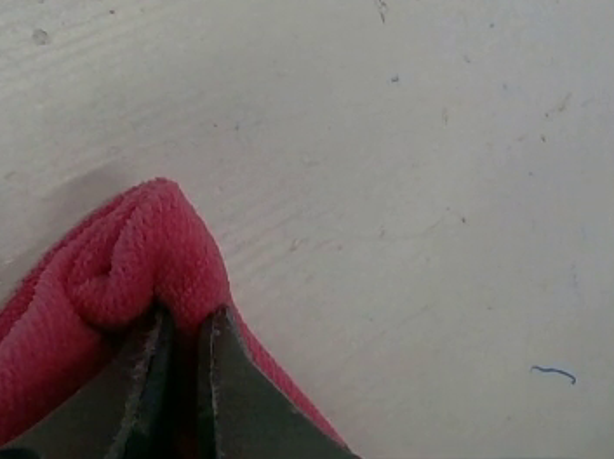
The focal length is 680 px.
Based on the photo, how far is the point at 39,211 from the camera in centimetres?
13.9

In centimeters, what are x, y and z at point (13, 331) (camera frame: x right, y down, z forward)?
(-5.7, 2.0, 12.6)

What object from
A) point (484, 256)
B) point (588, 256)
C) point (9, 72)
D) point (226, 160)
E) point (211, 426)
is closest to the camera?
point (211, 426)

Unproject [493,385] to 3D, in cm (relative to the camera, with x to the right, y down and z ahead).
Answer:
(5.7, 4.8, 22.1)

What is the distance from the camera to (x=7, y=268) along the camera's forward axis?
0.14m

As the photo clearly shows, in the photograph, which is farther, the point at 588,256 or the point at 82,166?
the point at 588,256

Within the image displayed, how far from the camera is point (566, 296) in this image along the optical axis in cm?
24.2

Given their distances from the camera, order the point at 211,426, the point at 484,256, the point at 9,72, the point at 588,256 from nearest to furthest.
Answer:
the point at 211,426, the point at 9,72, the point at 484,256, the point at 588,256

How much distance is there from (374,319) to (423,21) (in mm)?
88

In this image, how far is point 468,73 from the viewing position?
0.21 m

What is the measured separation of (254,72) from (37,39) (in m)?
0.05

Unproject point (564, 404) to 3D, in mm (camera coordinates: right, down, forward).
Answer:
(86, 59, 242)

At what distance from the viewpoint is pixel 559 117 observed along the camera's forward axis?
0.781 feet

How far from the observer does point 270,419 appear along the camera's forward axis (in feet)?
0.28

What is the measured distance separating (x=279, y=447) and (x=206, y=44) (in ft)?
0.37

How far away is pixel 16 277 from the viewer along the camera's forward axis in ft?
0.45

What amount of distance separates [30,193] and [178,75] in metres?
0.04

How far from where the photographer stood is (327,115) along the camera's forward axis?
0.598ft

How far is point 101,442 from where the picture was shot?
0.08 meters

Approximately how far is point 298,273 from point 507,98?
0.10 metres

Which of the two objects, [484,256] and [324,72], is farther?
[484,256]

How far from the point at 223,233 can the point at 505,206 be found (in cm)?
10.2

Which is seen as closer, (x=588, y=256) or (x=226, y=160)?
(x=226, y=160)
